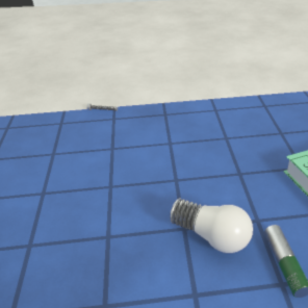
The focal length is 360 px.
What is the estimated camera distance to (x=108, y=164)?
0.947 feet

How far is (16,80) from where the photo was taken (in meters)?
0.429

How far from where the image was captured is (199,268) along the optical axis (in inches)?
7.98

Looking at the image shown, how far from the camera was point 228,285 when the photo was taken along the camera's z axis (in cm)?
19.1

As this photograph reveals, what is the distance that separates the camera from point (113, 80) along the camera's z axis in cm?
41.3

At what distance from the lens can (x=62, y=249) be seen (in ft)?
0.733

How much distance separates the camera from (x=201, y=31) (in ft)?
1.728

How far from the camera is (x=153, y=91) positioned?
387mm
